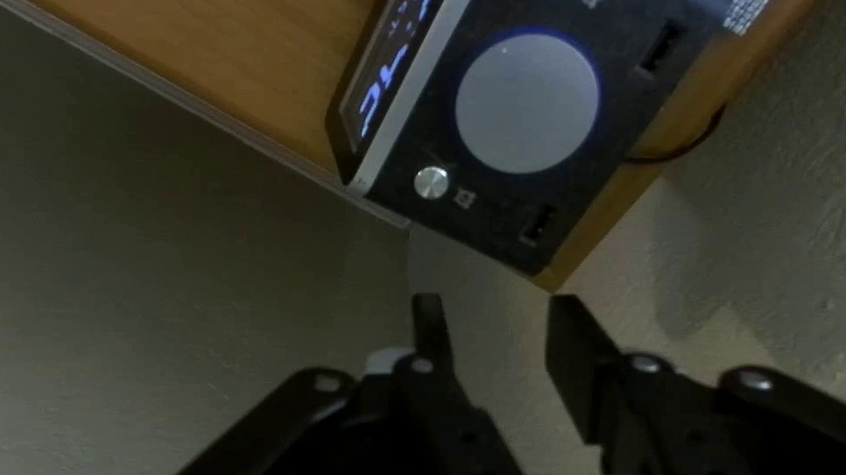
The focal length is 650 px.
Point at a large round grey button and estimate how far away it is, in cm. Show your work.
Pixel: (527, 101)
Edges: (474, 155), (579, 51)
Apparent size = √((579 − 474)² + (155 − 51)²) = 148 px
Physical size ≈ 3.9 cm
Depth = focal length × physical size / apparent size = 650 × 3.9 / 148 = 17.1 cm
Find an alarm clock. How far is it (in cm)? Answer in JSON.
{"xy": [610, 26], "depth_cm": 17.1}
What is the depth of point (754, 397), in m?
0.115
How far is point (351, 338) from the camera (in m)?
0.599
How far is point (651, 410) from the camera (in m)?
0.104
